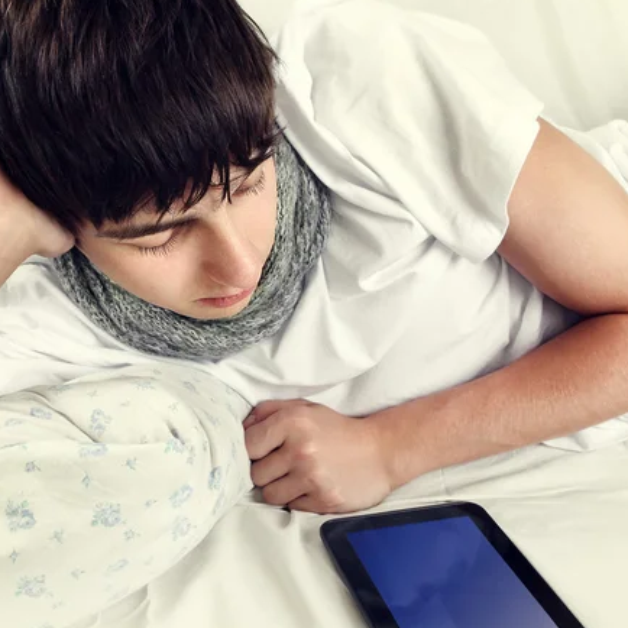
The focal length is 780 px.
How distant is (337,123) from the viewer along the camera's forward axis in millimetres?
653

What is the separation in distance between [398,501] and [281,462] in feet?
0.35

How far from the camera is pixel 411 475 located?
695 millimetres

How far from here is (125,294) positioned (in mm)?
666

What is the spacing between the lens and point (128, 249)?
548 millimetres

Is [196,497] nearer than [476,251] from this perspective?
Yes

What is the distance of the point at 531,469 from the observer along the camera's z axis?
0.71m

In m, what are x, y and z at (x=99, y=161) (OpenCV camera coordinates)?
(-0.13, -0.09, 0.48)

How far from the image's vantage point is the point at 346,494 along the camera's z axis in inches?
25.7

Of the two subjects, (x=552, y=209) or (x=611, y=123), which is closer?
(x=552, y=209)

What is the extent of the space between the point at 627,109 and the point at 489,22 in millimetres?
219

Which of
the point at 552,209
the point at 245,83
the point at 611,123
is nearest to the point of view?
the point at 245,83

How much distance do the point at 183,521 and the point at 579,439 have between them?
15.4 inches

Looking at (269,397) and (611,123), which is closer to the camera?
(269,397)

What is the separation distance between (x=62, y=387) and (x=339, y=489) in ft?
0.78

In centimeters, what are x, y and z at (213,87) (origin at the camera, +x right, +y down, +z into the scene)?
(-6, -14, 49)

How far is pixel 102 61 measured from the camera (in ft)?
1.51

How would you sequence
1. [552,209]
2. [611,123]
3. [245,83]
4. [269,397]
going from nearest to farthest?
[245,83] → [552,209] → [269,397] → [611,123]

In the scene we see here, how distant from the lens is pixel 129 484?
51cm

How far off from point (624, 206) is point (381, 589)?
36 centimetres

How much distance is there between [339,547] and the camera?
1.93ft

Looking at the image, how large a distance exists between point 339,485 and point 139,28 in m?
0.38

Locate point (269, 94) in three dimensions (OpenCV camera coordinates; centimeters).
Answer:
(-3, -15, 54)
